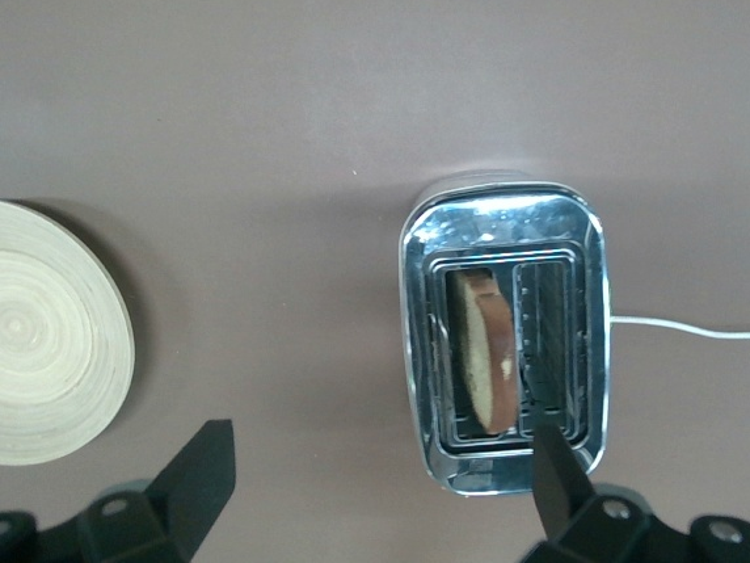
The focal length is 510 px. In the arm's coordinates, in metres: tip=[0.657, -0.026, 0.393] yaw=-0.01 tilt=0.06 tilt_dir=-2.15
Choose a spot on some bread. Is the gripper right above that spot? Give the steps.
Bread: at (481, 310)
Where the gripper would land: (414, 282)
Error right in the image ≈ 0.046 m
Error up in the image ≈ -0.010 m
Image right, in the arm's axes = (cos(yaw), sin(yaw)) = (cos(-0.01), sin(-0.01)) = (1.000, -0.010)
Image up, in the arm's axes = (-sin(yaw), cos(yaw)) = (0.010, 1.000)
Move = error right × image right + error up × image up = 0.046 × (1.000, -0.010) + (-0.010) × (0.010, 1.000) = (0.046, -0.010) m
Target = tip + move = (0.657, -0.026) + (0.046, -0.010) = (0.703, -0.036) m
Distance to move = √(0.046² + (-0.010)²) = 0.047 m
Lined up (within 0.02 m)? 0.047 ≥ 0.02, so no
